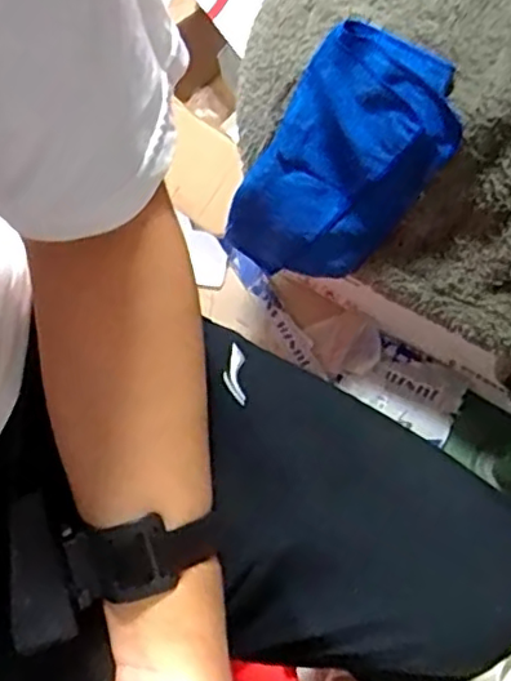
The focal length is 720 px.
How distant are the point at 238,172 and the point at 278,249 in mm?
237

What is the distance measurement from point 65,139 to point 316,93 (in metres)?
0.442

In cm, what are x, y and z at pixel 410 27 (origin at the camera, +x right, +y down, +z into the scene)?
(14.4, -29.1, 64.8)

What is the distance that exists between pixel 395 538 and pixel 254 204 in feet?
1.403

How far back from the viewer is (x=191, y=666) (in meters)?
0.350

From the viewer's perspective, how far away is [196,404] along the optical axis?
1.186 feet

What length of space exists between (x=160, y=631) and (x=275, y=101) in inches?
20.78

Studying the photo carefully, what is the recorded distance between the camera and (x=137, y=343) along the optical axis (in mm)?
336

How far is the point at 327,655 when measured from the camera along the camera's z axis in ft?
1.387

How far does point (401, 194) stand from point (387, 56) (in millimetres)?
141

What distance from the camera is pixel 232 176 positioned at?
0.988 metres

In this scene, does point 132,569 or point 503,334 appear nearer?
point 132,569

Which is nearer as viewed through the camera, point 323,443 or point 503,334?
point 323,443

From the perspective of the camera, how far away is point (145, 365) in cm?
33.8

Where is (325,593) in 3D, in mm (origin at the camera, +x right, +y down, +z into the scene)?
(38, 137, 410)

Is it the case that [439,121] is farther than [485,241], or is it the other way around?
[485,241]

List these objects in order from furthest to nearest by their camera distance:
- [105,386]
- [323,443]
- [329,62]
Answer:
[329,62] → [323,443] → [105,386]

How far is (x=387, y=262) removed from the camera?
78.7 centimetres

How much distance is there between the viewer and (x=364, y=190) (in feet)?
2.387

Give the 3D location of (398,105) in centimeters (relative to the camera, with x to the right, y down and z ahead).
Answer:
(13.2, -22.0, 65.4)

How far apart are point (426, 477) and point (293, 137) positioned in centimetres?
40.2

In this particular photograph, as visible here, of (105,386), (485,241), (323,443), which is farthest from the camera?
(485,241)

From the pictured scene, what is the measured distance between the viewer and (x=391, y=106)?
2.154ft
